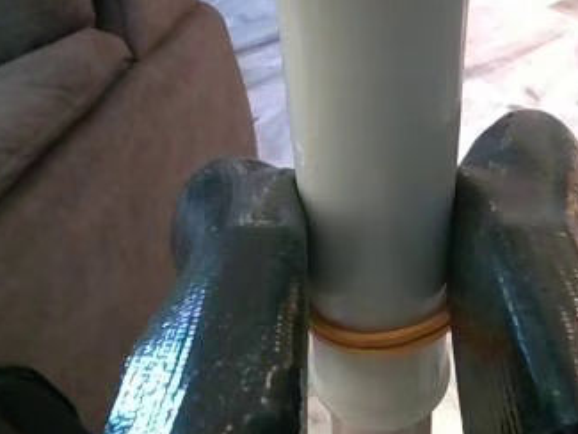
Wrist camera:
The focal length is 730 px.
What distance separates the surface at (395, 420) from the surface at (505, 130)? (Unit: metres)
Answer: 0.048 m
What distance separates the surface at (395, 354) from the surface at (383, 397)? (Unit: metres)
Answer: 0.011 m
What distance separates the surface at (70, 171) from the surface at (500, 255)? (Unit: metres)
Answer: 0.868 m
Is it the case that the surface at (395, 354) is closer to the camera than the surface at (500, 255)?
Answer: no
